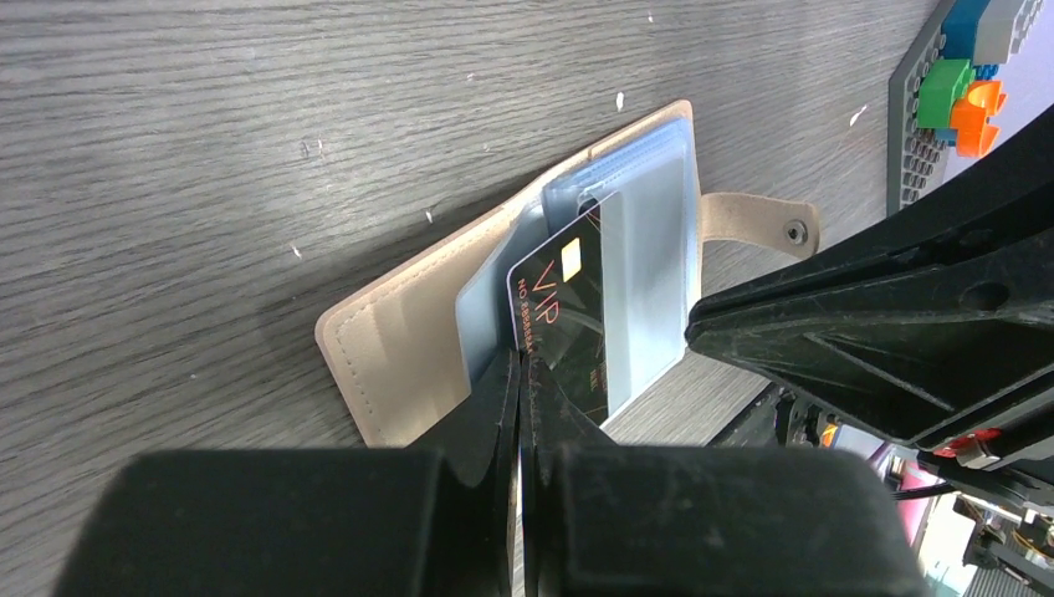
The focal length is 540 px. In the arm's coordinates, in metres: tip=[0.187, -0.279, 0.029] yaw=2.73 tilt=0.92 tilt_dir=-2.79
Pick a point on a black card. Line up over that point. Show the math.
Black card: pixel (558, 276)
Going straight down, the gripper lands at: (477, 349)
Offset right in the image ≈ 0.016 m
Offset up in the image ≈ 0.022 m
Image right, in the arm's axes = (cos(yaw), sin(yaw)) = (cos(2.73), sin(2.73)) = (-0.916, 0.400)
Image up, in the arm's axes = (-sin(yaw), cos(yaw)) = (-0.400, -0.916)
Move = offset right * image right + offset up * image up = 0.016 * (-0.916, 0.400) + 0.022 * (-0.400, -0.916) = (-0.023, -0.014) m
Goal = tip + move = (0.187, -0.279) + (-0.023, -0.014) = (0.164, -0.293) m
Length of the move = sqrt((-0.023)^2 + (-0.014)^2) = 0.027 m
Lined up before moving (within 0.02 m)? 0.027 >= 0.02, so no
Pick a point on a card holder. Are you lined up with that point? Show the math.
Card holder: pixel (385, 332)
Going straight down, the gripper lands at: (477, 349)
Offset right in the image ≈ -0.032 m
Offset up in the image ≈ 0.014 m
Image right, in the arm's axes = (cos(yaw), sin(yaw)) = (cos(2.73), sin(2.73)) = (-0.916, 0.400)
Image up, in the arm's axes = (-sin(yaw), cos(yaw)) = (-0.400, -0.916)
Move = offset right * image right + offset up * image up = -0.032 * (-0.916, 0.400) + 0.014 * (-0.400, -0.916) = (0.024, -0.026) m
Goal = tip + move = (0.187, -0.279) + (0.024, -0.026) = (0.211, -0.305) m
Length of the move = sqrt(0.024^2 + (-0.026)^2) = 0.035 m
Lined up (within 0.02 m)? 0.035 >= 0.02, so no
